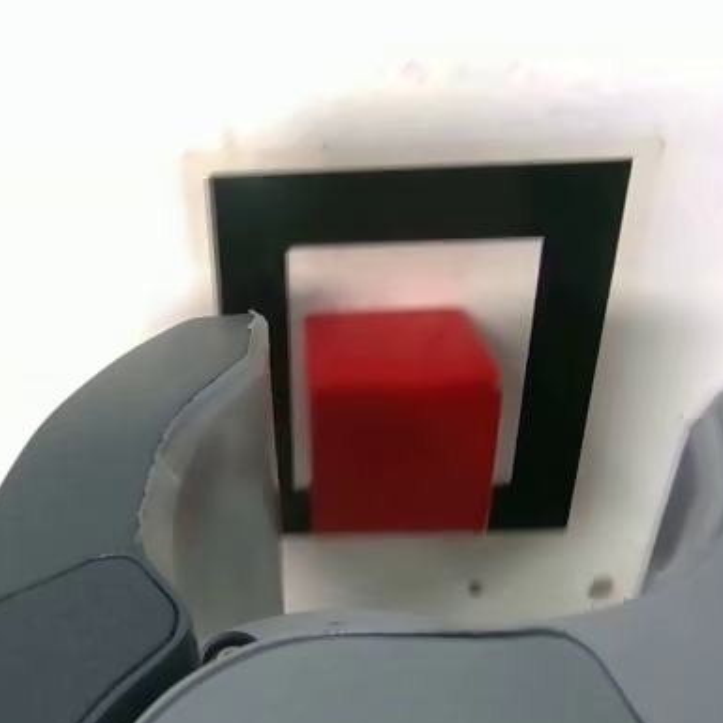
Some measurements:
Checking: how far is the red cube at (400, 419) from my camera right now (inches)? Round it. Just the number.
6
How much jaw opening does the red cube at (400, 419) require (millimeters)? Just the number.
41
